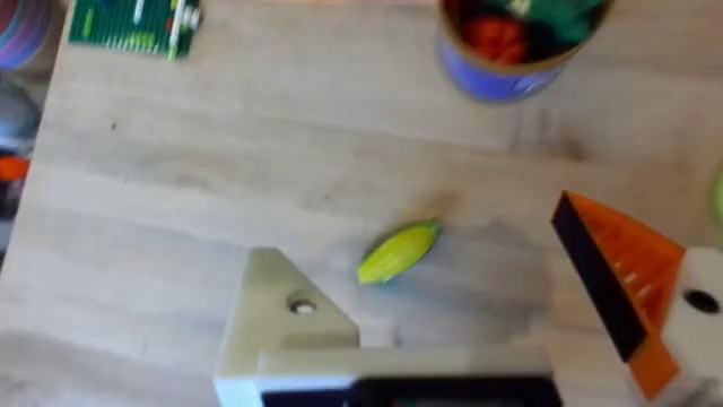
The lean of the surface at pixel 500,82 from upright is 8 degrees.
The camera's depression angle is 76 degrees.
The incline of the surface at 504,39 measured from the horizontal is 20 degrees.
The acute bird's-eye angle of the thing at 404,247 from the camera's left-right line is 36 degrees.
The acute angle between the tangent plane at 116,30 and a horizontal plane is 5 degrees.
